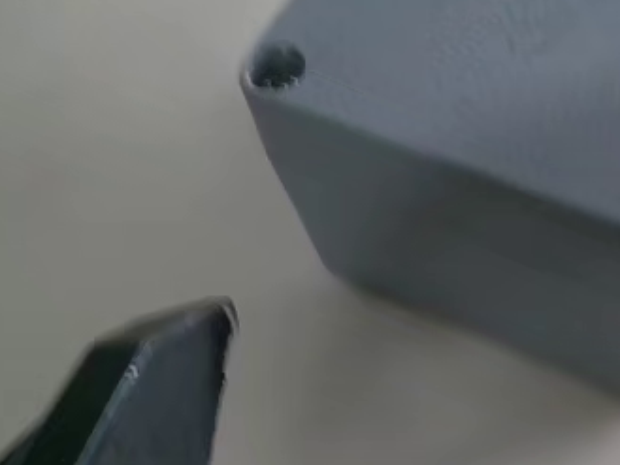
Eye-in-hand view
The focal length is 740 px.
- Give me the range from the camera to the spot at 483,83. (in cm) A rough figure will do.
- Around 9 centimeters.
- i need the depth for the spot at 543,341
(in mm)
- I'd say 118 millimeters.
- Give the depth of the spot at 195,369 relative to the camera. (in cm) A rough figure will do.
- It's 10 centimeters away.
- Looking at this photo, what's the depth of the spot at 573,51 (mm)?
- Close to 93 millimeters.
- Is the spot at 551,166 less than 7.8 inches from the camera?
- Yes
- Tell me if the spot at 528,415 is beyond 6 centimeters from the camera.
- Yes
